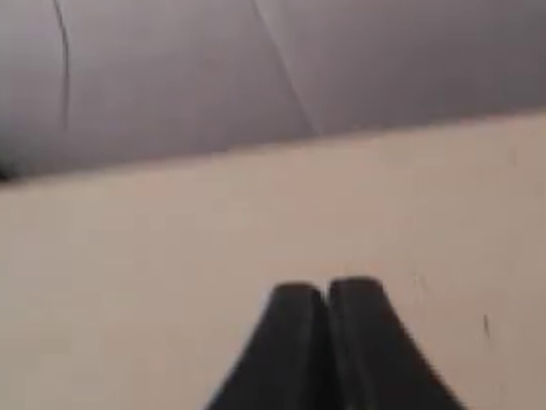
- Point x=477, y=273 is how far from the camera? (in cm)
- Roughly 58.4 cm.
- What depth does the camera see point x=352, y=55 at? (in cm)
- About 79.6 cm from the camera.
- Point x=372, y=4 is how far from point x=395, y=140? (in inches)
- That's roughly 4.9 in.
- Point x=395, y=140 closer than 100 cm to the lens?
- Yes
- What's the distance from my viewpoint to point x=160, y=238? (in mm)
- It's roughly 698 mm from the lens.
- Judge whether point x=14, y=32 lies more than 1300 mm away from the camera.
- No
